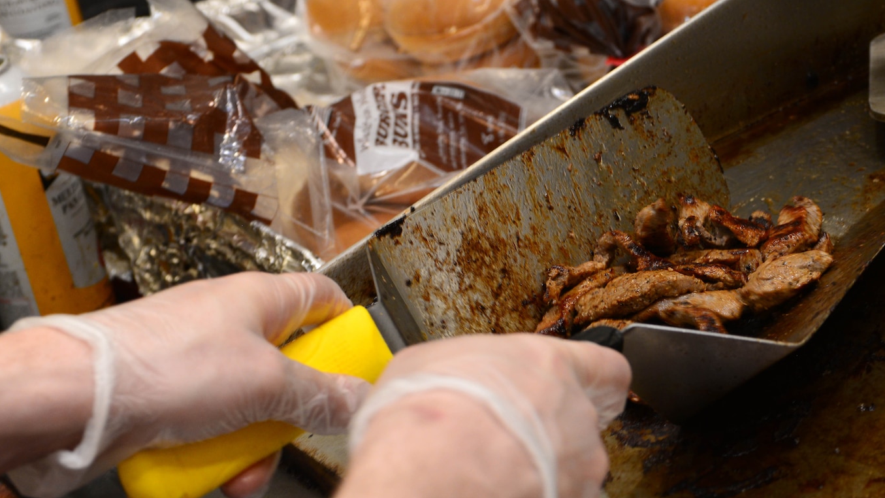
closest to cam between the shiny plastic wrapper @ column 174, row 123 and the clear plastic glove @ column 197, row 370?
The clear plastic glove, it seems.
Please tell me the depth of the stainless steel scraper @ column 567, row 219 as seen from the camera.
Maybe 75.0 cm.
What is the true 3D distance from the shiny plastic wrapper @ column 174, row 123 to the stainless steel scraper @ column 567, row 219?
About 20.3 cm apart.
